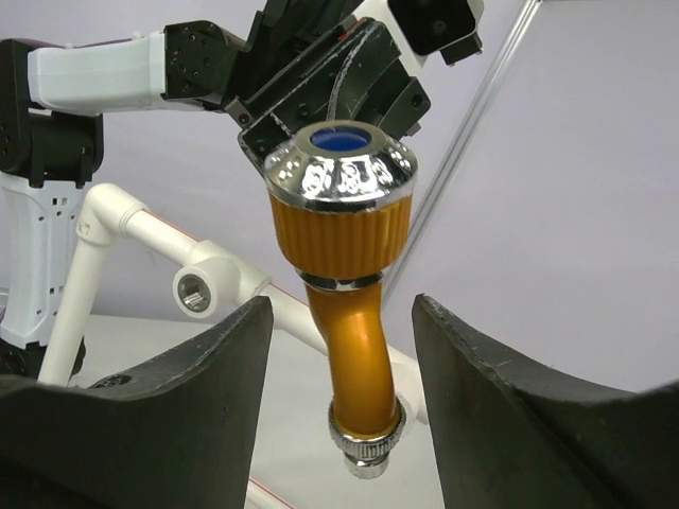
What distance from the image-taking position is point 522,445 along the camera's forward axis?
6.2 cm

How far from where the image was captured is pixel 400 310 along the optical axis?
3.806 feet

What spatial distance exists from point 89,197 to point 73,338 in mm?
156

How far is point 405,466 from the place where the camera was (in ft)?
2.586

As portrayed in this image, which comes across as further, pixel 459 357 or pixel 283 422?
pixel 283 422

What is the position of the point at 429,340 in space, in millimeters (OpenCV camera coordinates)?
(25, 24, 121)

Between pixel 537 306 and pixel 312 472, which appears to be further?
pixel 537 306

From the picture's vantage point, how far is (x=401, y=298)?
1.167 meters

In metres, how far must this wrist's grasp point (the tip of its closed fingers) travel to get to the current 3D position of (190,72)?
0.251

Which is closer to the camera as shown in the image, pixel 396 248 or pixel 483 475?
pixel 483 475

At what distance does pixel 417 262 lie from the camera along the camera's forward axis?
1.140 meters

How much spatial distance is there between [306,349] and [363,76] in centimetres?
87.0

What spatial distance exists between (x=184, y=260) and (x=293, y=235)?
0.784ft

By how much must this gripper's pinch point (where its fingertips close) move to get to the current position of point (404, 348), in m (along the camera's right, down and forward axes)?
(0.165, 0.230, 0.975)

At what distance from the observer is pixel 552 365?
0.790 m

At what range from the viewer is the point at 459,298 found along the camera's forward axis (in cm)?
99.8

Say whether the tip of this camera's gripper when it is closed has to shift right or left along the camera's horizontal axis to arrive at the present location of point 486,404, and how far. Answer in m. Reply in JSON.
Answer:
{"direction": "right", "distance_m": 0.027}

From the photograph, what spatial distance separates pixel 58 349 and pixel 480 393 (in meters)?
0.458

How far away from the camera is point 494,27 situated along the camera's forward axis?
966 millimetres

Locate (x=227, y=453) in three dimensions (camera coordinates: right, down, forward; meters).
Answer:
(-0.027, 0.045, 0.094)

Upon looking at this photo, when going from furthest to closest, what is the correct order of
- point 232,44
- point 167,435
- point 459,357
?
point 232,44 → point 459,357 → point 167,435

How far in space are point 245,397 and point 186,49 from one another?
0.291 m

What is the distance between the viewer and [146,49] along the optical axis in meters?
0.331

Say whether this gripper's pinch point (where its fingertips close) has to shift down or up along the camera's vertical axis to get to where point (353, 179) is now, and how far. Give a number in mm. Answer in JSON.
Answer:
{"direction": "up", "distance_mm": 35}

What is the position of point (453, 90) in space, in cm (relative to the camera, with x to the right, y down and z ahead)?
(26.5, -40.4, 100.1)

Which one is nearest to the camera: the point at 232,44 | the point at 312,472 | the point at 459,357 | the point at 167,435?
the point at 167,435
